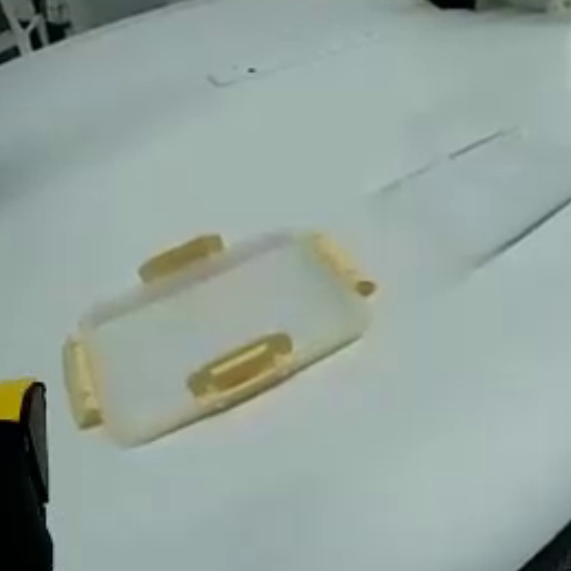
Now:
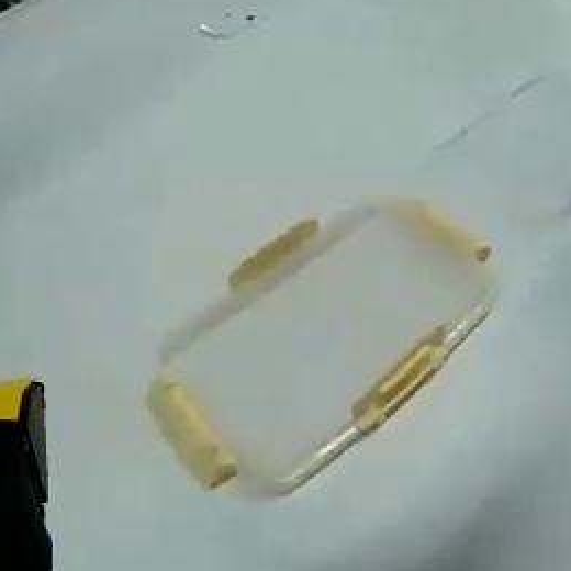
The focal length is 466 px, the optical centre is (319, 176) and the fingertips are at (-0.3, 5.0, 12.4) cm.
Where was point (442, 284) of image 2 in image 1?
[318, 307]
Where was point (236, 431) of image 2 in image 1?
[112, 392]
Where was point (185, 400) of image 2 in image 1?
[82, 357]
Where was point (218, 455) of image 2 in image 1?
[87, 400]
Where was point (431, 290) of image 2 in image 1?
[307, 311]
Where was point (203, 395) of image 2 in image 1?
[96, 357]
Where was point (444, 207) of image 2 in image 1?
[342, 243]
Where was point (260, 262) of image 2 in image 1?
[166, 263]
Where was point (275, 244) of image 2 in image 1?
[180, 250]
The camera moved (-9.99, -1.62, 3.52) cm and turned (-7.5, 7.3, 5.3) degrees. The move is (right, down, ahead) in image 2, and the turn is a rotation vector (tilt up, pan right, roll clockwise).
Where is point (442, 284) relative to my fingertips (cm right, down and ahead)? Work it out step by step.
Same point in image 1: (318, 307)
Lens distortion: small
Corrected for the turn = (318, 307) rotated by (7.5, -7.3, -5.3) degrees = (268, 246)
Shift in x = 268 - 442 = -174 px
Pixels from centre = 268 - 319 = -51 px
Depth = (focal length · move right - pixels from centre · move ahead) / shift = (466 · (-9.99) - (-51) · 3.52) / (-174) = (-4655.34 - (-179.52)) / (-174) = -4475.82 / (-174) = 25.7 cm
Right of the camera ≈ 7.1 cm
Down from the camera ≈ 6.2 cm
Offset = (right, down, depth) - fingertips = (7.1, 6.2, 25.7) - (-0.3, 5.0, 12.4) = (7.4, 1.2, 13.3) cm
If I closed now, would that point be between the fingertips? no
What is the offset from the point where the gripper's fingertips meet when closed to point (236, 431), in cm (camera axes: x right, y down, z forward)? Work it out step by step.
Same point in image 1: (112, 392)
Lens distortion: too large to triangulate
Depth by eye ≈ 20.3 cm
Right of the camera ≈ -4.1 cm
Down from the camera ≈ 12.6 cm
Offset = (right, down, depth) - fingertips = (-4.1, 12.6, 20.3) - (-0.3, 5.0, 12.4) = (-3.8, 7.6, 7.9) cm
If I closed now, would that point be between the fingertips? no
